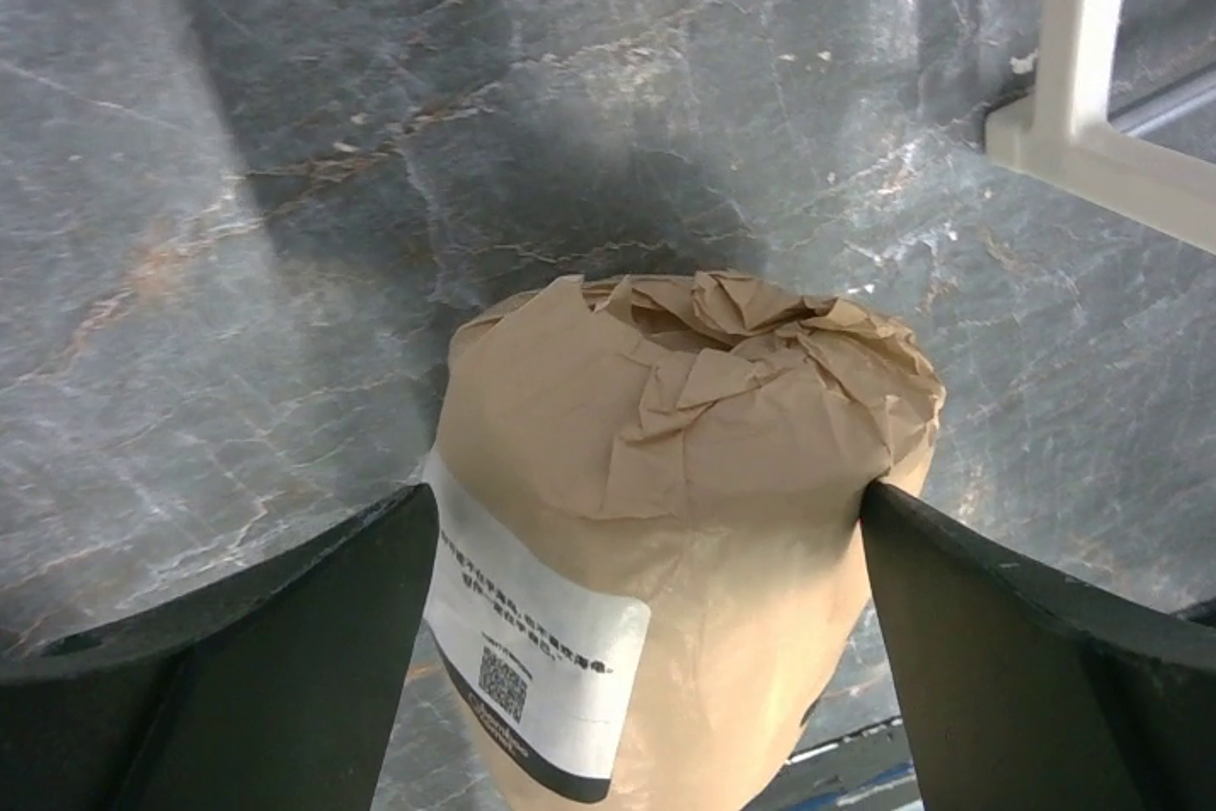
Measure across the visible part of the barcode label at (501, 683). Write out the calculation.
True span ≈ 1.2 cm
Opposite edges: (480, 665), (524, 703)
Span in the image = √((524 - 480)² + (703 - 665)²) = 58 px
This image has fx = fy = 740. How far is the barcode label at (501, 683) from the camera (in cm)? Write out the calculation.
Distance from the camera = focal length × true span / span in the image = 740 × 1.2 / 58 = 15.3 cm
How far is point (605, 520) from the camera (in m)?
0.125
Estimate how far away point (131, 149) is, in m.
0.151
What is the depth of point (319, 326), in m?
0.185
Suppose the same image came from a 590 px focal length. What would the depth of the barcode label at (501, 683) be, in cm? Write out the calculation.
Distance from the camera = focal length × true span / span in the image = 590 × 1.2 / 58 = 12.2 cm
